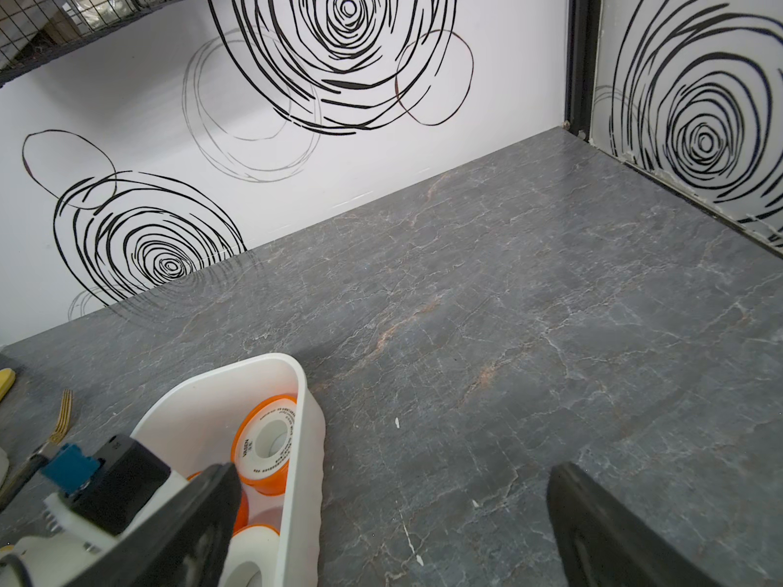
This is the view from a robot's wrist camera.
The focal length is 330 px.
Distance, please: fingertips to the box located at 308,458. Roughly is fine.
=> 16 centimeters in a straight line.
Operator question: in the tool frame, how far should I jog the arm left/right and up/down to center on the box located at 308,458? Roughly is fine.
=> Go 6 centimeters left and 11 centimeters down.
